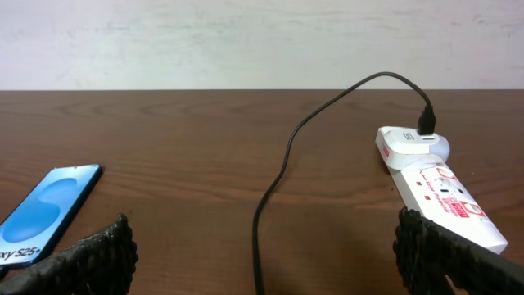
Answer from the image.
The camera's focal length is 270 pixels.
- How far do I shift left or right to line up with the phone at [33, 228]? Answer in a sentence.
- The TCP must translate sideways to align with the phone at [33, 228], by 25.2 centimetres to the left.
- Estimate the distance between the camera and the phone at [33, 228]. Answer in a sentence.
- From the viewpoint of this photo, the phone at [33, 228] is 29.2 centimetres away.
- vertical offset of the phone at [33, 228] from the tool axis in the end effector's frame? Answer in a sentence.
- In gripper coordinates, the vertical correction needed to align with the phone at [33, 228] is 13.3 centimetres down.
